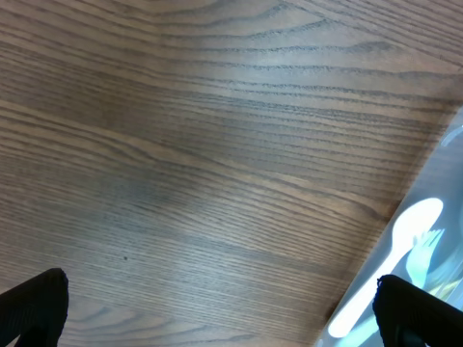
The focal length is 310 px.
- TCP lateral offset to the white spoon at <417, 220>: 167 mm right
- fingertip plane to the white spoon at <417, 220>: 153 mm
